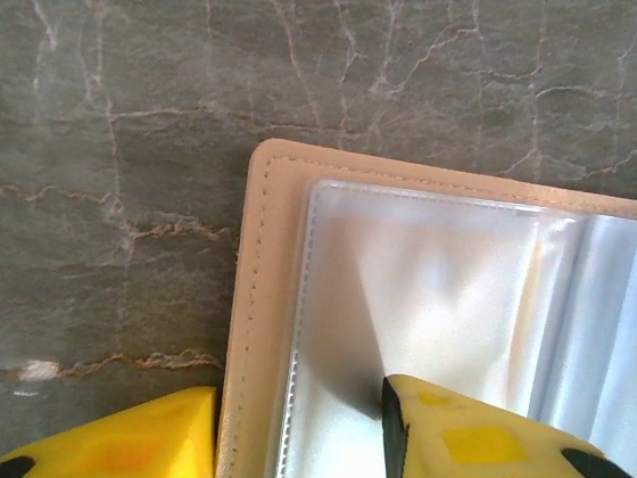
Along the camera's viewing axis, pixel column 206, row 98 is 83 millimeters out.
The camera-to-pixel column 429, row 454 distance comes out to 64 millimeters.
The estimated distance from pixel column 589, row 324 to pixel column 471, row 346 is 33 millimeters.
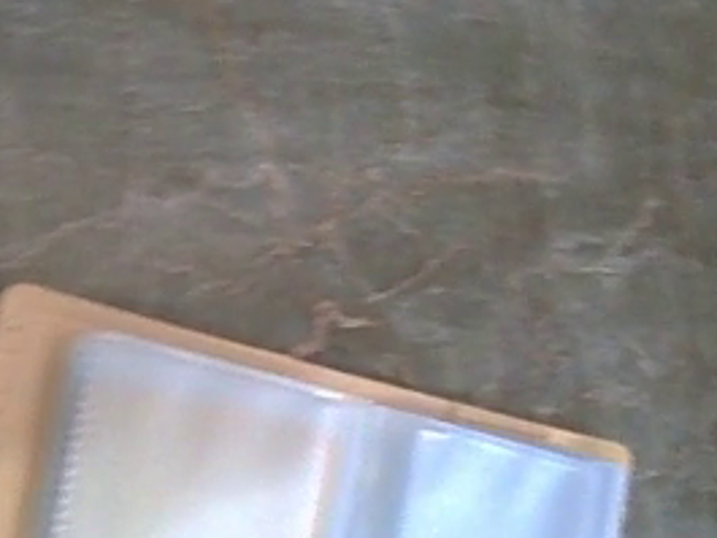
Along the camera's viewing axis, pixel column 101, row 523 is 159 millimeters out.
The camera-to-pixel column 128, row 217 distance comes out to 172 millimeters.
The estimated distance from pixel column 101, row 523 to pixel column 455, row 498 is 81 millimeters.
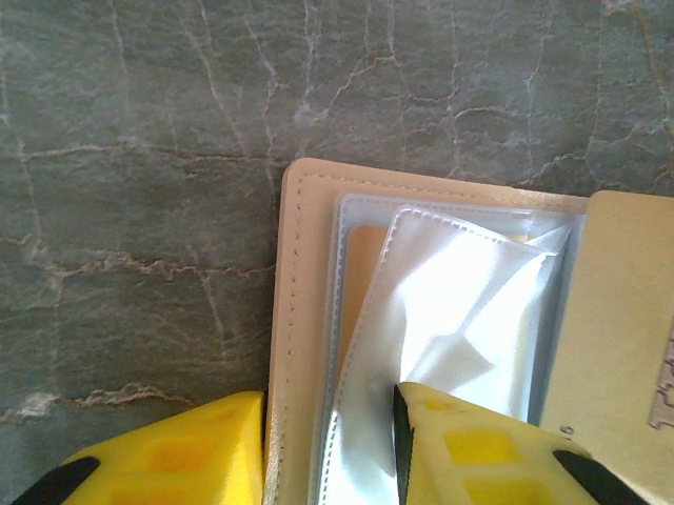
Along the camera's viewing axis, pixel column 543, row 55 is 104 millimeters out.
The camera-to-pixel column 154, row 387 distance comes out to 85 millimeters.
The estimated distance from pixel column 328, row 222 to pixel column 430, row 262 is 26 millimeters.
